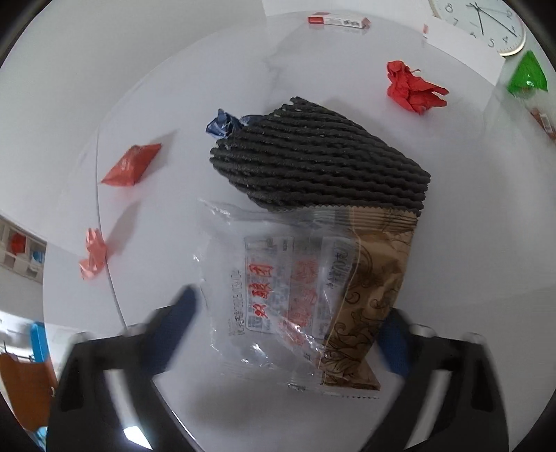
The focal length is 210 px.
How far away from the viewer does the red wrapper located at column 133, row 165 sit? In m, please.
0.174 metres or so.
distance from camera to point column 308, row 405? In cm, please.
It's about 9.5 centimetres away.
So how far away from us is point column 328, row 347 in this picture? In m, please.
It's about 0.080 metres away.
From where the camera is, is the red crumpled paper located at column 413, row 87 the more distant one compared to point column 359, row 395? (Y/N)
Y.
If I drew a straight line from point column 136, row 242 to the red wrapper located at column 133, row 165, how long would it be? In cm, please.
The distance is about 7.9 centimetres.
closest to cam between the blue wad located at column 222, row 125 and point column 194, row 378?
Point column 194, row 378 is nearer.
